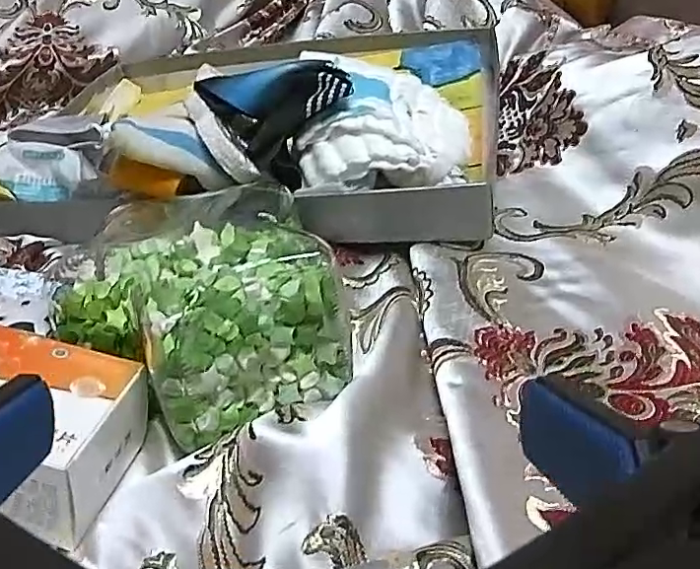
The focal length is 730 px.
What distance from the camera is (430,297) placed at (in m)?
0.358

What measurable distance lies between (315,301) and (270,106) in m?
0.134

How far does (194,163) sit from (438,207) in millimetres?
134

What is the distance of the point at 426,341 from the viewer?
33.5cm

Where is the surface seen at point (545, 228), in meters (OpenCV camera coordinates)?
(0.112, -0.031, 0.409)

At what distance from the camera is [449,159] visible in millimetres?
398

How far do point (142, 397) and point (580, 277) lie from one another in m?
0.223

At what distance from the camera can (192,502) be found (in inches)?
10.33

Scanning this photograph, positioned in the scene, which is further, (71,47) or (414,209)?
(71,47)

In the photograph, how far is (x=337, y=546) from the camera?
24.7cm

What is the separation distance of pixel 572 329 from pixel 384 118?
0.504ft

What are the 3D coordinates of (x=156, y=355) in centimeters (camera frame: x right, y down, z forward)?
(-7.8, 3.0, 28.9)

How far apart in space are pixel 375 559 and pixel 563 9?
0.588 m

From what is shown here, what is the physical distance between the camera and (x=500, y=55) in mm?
566

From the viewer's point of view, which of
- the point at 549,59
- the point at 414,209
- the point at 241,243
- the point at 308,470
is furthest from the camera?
the point at 549,59

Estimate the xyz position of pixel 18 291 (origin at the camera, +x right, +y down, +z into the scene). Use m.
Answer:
(-0.174, 0.006, 0.358)

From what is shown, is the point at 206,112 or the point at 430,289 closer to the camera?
the point at 430,289

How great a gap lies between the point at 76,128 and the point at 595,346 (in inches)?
14.03

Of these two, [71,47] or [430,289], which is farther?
[71,47]

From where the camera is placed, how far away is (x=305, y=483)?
10.51 inches

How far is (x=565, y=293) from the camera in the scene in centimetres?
36.1

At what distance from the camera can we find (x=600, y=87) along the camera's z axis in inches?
17.38

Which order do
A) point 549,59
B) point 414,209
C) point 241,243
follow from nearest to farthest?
point 241,243 → point 414,209 → point 549,59
